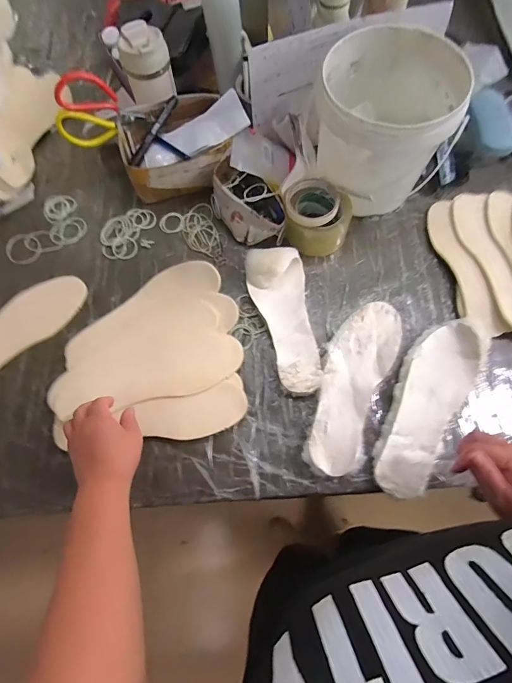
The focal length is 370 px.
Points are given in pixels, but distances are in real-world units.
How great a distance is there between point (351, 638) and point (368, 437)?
342 mm

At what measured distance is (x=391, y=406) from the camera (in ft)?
1.785

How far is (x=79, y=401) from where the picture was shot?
1.781 feet

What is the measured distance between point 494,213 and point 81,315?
718mm

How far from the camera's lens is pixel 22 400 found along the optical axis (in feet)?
1.852

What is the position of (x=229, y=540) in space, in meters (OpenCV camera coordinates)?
(-0.127, 0.960, 1.792)

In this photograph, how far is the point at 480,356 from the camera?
54.8 cm

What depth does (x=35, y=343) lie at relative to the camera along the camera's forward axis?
23.98 inches

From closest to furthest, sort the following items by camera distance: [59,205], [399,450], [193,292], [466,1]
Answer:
[399,450]
[193,292]
[59,205]
[466,1]

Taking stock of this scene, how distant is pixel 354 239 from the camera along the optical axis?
2.160ft

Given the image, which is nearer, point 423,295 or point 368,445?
point 368,445

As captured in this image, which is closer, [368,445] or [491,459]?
[491,459]

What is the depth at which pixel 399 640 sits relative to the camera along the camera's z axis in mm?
205

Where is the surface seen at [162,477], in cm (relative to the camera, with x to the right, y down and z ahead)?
(-13.2, 19.1, 52.3)

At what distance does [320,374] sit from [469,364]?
0.726ft

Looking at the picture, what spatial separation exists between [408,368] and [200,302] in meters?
0.334

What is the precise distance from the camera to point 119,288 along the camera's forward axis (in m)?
0.639

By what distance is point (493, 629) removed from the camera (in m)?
0.199

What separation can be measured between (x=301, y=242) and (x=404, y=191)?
210 millimetres

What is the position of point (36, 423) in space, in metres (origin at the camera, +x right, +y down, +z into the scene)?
(-0.328, 0.122, 0.555)

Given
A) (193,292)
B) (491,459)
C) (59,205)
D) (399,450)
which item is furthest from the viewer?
(59,205)

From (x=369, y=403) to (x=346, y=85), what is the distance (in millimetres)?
488

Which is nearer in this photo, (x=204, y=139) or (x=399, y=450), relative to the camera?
(x=399, y=450)
